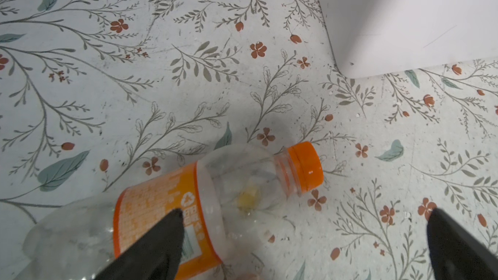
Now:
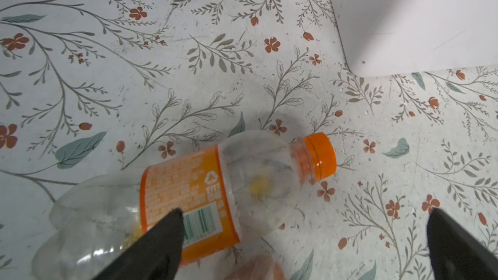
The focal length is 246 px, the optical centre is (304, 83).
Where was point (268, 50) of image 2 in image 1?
[254, 56]
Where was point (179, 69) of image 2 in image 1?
[162, 81]
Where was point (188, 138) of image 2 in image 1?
[173, 152]
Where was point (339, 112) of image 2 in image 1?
[329, 117]
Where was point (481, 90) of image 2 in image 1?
[478, 84]
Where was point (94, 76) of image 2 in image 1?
[75, 93]
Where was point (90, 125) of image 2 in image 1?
[72, 145]
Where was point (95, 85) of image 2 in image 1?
[77, 103]
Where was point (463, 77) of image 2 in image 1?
[459, 72]
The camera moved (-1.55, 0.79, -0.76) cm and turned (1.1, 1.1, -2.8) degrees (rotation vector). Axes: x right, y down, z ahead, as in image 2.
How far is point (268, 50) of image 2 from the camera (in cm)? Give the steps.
Match in image 1: (254, 56)
Lens distortion: small
With the camera's turn undone = (254, 56) rotated by (-1.1, -1.1, 2.8) degrees = (250, 58)
Disparity in x = 250 - 268 = -18 px
Pixels from centre = 250 - 304 = -54 px
Depth = (focal length * move right - pixels from centre * move ahead) / disparity = (246 * (-1.55) - (-54) * (-0.76)) / (-18) = (-381.3 - 41.04) / (-18) = -422.34 / (-18) = 23.5 cm
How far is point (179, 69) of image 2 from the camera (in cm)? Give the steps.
Match in image 1: (162, 81)
Lens distortion: small
With the camera's turn undone = (162, 81) rotated by (-1.1, -1.1, 2.8) degrees = (156, 79)
Disparity in x = 156 - 179 = -23 px
Pixels from centre = 156 - 304 = -148 px
Depth = (focal length * move right - pixels from centre * move ahead) / disparity = (246 * (-1.55) - (-148) * (-0.76)) / (-23) = (-381.3 - 112.48) / (-23) = -493.78 / (-23) = 21.5 cm
